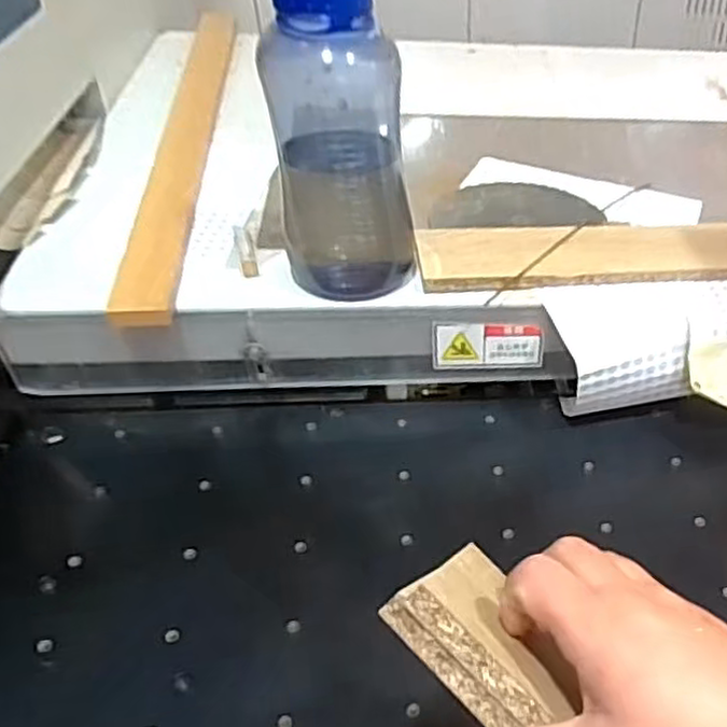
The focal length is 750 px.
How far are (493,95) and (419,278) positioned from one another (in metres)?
0.43

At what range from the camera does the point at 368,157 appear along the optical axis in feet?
2.07

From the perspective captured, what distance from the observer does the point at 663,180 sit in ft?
2.84

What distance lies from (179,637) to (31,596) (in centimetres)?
11.4

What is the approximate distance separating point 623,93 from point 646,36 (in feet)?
4.54

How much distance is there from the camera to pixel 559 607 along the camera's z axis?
0.856ft

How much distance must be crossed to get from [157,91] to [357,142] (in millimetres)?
449

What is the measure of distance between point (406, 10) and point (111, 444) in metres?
1.86

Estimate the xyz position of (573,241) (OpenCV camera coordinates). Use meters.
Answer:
(0.199, -0.111, 0.705)

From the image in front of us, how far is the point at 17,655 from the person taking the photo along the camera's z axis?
0.54m

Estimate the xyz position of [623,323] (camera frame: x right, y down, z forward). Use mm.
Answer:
(230, -35, 646)

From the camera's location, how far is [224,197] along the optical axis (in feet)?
2.66

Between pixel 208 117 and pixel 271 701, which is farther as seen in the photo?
pixel 208 117

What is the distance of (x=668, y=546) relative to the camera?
561 mm

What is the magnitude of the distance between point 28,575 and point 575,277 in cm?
49.8

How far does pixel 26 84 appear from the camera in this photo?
809 mm

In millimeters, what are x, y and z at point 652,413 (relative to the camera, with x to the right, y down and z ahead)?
(280, 46, 691)

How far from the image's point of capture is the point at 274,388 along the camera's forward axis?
0.73m

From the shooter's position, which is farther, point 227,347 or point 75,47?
point 75,47

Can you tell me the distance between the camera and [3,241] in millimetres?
791

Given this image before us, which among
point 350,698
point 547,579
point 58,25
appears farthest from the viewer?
point 58,25

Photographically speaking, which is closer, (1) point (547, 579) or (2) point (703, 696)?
(2) point (703, 696)

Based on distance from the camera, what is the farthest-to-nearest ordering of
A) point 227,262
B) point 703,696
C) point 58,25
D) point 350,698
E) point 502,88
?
point 502,88
point 58,25
point 227,262
point 350,698
point 703,696
